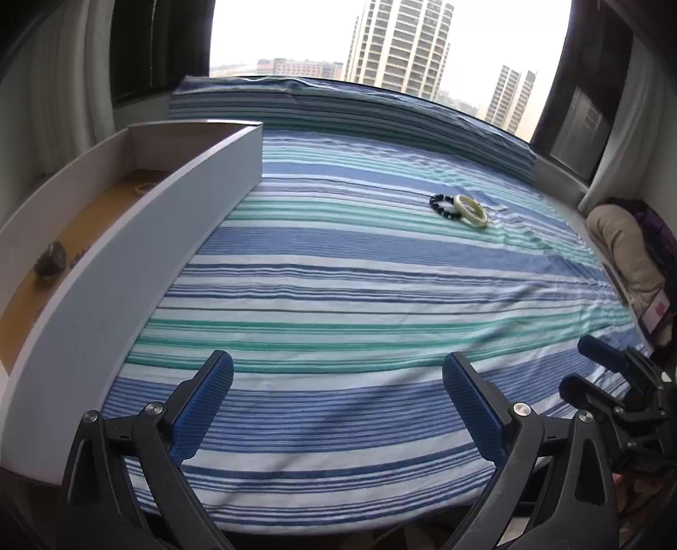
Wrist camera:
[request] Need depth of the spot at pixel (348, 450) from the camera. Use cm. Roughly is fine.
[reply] About 16 cm
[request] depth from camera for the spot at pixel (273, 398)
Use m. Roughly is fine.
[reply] About 0.18 m
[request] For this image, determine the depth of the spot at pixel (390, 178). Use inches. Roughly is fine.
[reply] About 18 in
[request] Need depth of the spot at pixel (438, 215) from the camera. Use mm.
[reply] About 405 mm
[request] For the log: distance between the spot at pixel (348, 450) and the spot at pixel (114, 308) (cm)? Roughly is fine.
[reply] About 21 cm
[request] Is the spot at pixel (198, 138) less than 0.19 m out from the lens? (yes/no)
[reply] No
